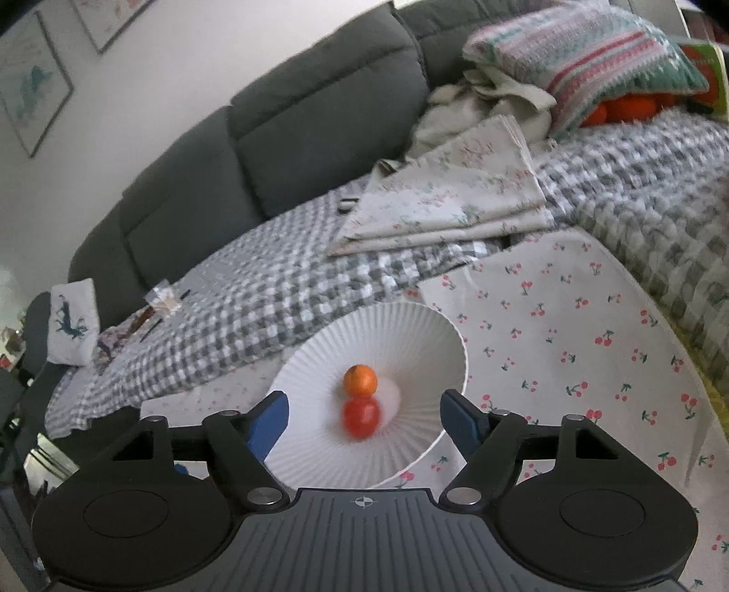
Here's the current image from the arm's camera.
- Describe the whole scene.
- A black gripper with blue fingertips is over a white ridged bowl holding an orange item and a red item, on a cloth printed with cherries. Behind it is a dark grey sofa with a grey and white checked cover, along with pillows and a floral cloth. Framed pictures hang on the pale wall.
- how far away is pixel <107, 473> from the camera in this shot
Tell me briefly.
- The depth is 5.2 cm.
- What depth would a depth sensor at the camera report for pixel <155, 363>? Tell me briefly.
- Its depth is about 56.6 cm.
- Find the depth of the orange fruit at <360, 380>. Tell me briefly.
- 32.0 cm or so.
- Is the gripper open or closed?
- The gripper is open, with its two fingertips apart.
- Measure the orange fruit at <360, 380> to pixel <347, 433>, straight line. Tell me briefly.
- The distance is about 5.2 cm.
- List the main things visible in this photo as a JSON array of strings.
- ["robot gripper with blue fingertips", "white ridged bowl", "round orange item", "round red item", "cherry-patterned cloth", "dark grey sofa", "checked sofa cover", "striped pillow", "folded floral cloth", "small white cushion", "framed pictures"]
